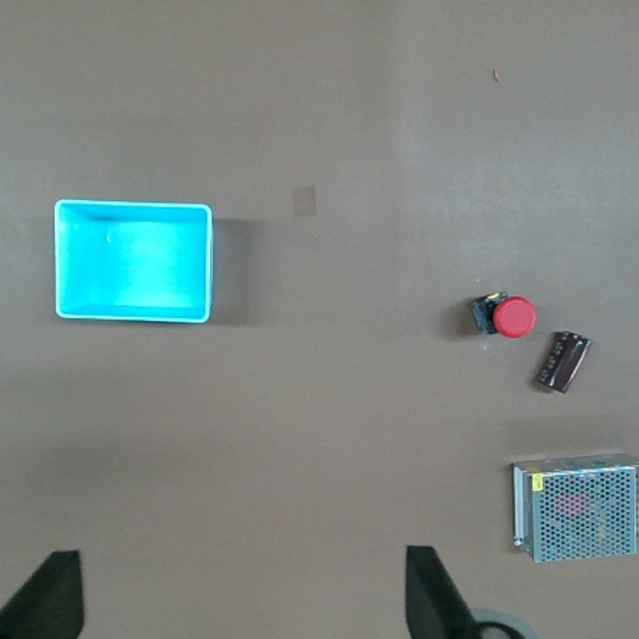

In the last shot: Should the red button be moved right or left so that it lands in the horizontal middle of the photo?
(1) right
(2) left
2
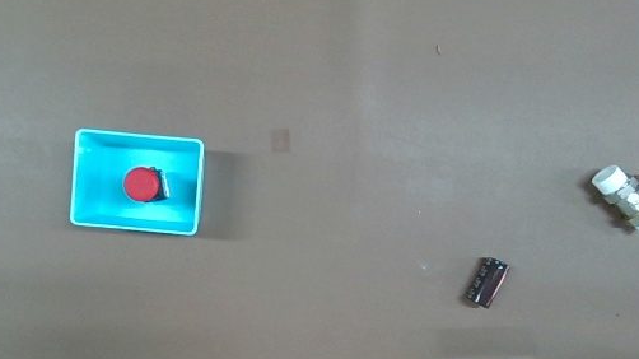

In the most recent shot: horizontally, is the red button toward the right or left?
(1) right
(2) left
2
